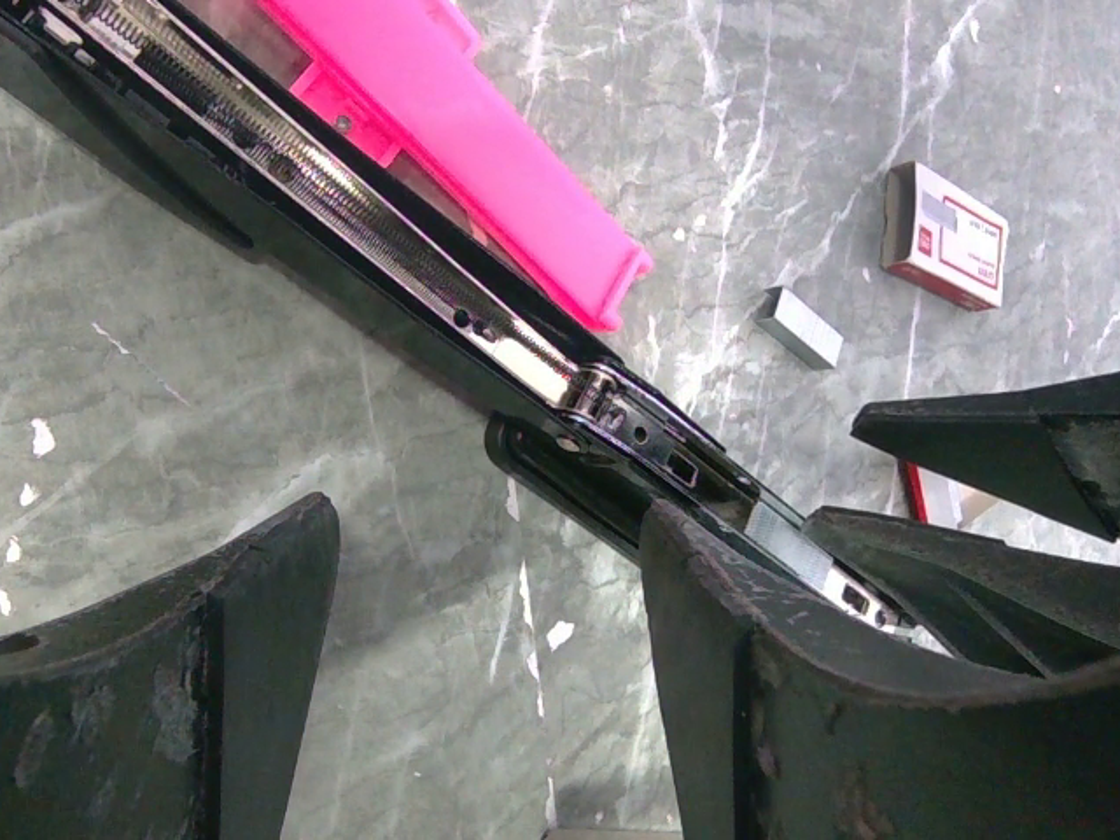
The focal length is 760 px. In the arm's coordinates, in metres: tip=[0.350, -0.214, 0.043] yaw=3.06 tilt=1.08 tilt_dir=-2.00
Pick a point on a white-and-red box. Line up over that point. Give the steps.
White-and-red box: at (944, 244)
Going straight down, the gripper lands at: (412, 509)
Error right in the picture ≈ 0.209 m
Error up in the picture ≈ 0.098 m
Picture right, in the arm's axes = (cos(yaw), sin(yaw)) = (cos(3.06), sin(3.06)) = (-0.997, 0.082)
Picture up, in the arm's axes = (-sin(yaw), cos(yaw)) = (-0.082, -0.997)
Move = error right * picture right + error up * picture up = 0.209 * (-0.997, 0.082) + 0.098 * (-0.082, -0.997) = (-0.216, -0.081) m
Goal = tip + move = (0.350, -0.214) + (-0.216, -0.081) = (0.134, -0.295) m
Length of the move = sqrt((-0.216)^2 + (-0.081)^2) = 0.231 m
Lined up already (within 0.02 m)? 0.231 >= 0.02, so no
